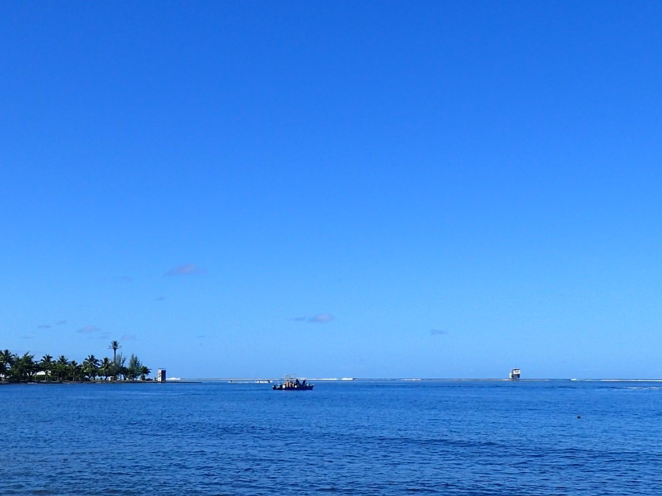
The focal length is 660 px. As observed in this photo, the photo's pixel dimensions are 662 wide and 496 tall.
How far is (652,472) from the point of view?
30.9 m

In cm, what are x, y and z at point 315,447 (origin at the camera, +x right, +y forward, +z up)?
(-106, 4004, -1253)

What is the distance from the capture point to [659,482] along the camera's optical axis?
91.5 feet

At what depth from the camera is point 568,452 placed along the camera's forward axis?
38086 millimetres

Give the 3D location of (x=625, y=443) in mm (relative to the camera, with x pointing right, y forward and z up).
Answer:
(19077, 44063, -13044)

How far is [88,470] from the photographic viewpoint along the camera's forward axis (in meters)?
28.5

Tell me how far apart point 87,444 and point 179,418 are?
2758 cm

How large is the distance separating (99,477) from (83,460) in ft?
20.3

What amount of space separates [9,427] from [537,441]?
40368 millimetres

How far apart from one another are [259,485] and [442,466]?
33.7 feet

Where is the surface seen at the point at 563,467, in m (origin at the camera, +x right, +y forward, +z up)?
(10.92, 31.54, -10.60)

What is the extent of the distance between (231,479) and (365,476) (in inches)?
227

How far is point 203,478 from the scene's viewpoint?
26.7 metres

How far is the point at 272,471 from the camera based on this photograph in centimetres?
2927

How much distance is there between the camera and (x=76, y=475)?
26.9m

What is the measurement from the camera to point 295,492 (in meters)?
23.7

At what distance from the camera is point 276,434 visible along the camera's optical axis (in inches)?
1936
